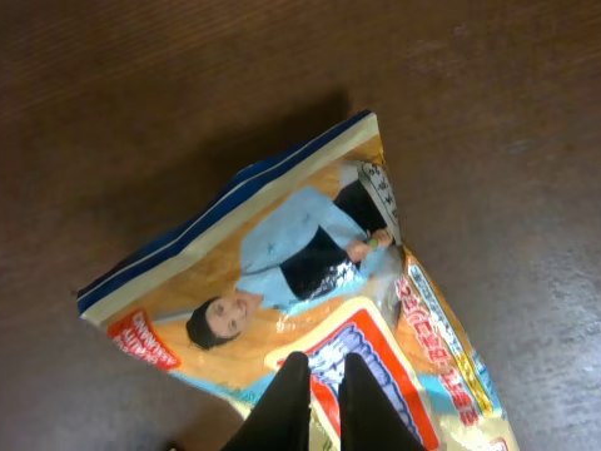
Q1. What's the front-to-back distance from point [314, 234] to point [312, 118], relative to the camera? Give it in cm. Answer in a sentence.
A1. It's 6.0 cm farther away.

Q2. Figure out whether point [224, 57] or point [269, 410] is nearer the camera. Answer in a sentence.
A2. That's point [269, 410].

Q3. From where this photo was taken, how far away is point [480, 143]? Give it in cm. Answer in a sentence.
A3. Point [480, 143] sits about 18.2 cm away.

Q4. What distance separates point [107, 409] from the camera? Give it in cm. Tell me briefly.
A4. About 23.8 cm from the camera.

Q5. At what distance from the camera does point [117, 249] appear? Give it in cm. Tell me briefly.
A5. Roughly 21.5 cm.

